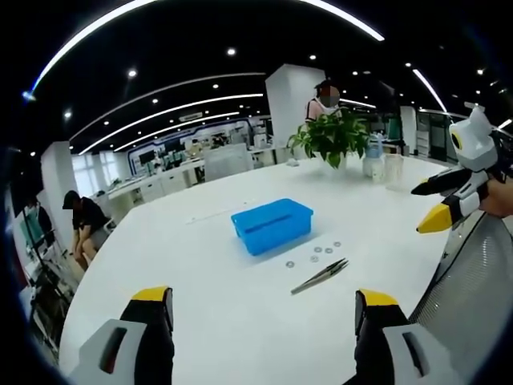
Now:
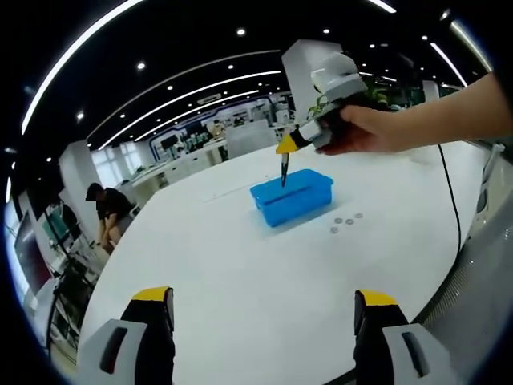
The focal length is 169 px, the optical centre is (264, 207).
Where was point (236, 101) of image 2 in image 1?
[216, 121]
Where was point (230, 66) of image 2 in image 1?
[215, 86]
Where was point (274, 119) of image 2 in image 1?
[251, 143]
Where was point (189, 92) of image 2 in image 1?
[173, 108]
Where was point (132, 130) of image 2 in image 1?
[113, 139]
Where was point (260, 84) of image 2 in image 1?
[241, 106]
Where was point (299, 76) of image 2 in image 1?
[281, 102]
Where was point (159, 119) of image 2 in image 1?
[139, 132]
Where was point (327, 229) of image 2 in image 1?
[307, 258]
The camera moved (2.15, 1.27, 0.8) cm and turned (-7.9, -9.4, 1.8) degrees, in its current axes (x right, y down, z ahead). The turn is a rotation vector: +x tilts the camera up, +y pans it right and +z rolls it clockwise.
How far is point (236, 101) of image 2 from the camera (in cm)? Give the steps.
In image 1: (216, 121)
Lens distortion: too large to triangulate
Depth ≈ 437.0 cm
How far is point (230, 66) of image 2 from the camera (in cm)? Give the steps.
In image 1: (215, 86)
Lens distortion: too large to triangulate
Depth ≈ 296.1 cm
